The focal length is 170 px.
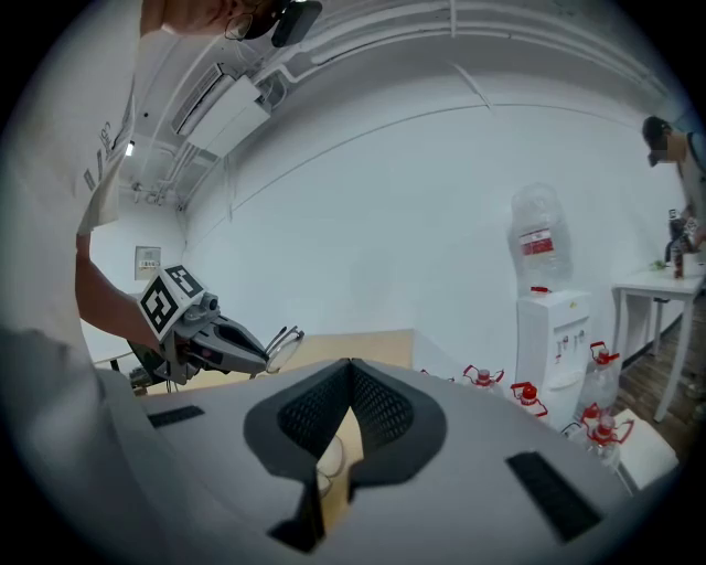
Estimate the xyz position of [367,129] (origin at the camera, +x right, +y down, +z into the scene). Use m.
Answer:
(0.095, -1.128, 1.014)

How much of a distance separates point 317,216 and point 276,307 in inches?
31.99

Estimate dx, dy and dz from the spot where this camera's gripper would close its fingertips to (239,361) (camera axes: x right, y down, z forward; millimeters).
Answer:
(-140, 53, 69)

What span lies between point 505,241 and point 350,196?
3.270ft

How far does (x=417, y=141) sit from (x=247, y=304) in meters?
1.98

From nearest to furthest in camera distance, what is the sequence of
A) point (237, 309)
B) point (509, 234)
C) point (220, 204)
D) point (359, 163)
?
point (509, 234), point (359, 163), point (237, 309), point (220, 204)

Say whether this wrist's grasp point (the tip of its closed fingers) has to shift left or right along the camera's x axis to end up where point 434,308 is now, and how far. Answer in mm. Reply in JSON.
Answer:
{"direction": "right", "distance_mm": 452}

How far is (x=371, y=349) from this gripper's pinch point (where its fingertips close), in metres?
0.70

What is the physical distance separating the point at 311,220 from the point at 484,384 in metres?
1.48

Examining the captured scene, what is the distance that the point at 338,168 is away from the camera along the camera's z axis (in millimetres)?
1106

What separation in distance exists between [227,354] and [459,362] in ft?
3.55

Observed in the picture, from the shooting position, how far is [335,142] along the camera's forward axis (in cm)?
111.3

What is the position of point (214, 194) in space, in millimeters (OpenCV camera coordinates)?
(-1990, -1187, 1797)

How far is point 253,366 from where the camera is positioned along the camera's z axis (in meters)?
0.19

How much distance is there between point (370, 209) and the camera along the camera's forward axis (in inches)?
40.21

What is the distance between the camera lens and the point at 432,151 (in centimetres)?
86.0

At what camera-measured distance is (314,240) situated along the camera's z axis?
1173mm

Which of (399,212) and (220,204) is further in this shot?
(220,204)

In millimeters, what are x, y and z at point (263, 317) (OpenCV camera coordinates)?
(-843, 354, 1395)

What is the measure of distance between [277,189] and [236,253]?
81.2cm

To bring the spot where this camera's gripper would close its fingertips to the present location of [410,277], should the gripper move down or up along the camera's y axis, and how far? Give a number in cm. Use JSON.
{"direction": "up", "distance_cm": 6.0}

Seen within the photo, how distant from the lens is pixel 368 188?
40.23 inches

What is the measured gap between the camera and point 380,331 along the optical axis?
3.251 ft

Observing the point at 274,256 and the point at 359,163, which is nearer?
the point at 359,163

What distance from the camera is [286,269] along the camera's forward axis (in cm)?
127.6

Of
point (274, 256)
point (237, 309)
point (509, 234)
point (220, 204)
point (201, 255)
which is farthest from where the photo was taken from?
point (201, 255)
